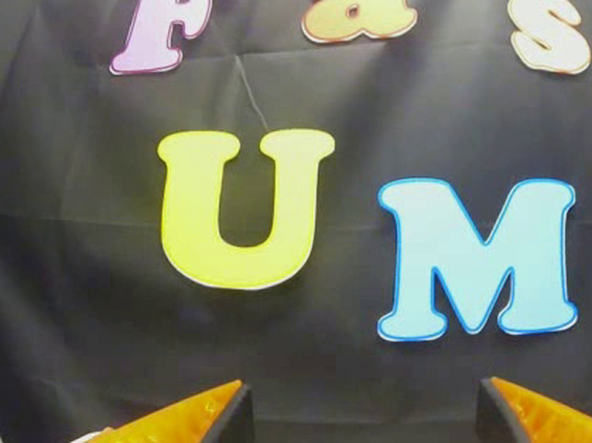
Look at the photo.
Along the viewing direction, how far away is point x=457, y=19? 79 centimeters
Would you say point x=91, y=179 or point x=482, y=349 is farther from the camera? Point x=91, y=179
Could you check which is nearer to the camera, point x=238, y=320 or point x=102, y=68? Point x=238, y=320
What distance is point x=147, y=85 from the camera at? 86 centimeters
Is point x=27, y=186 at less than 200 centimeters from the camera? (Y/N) Y
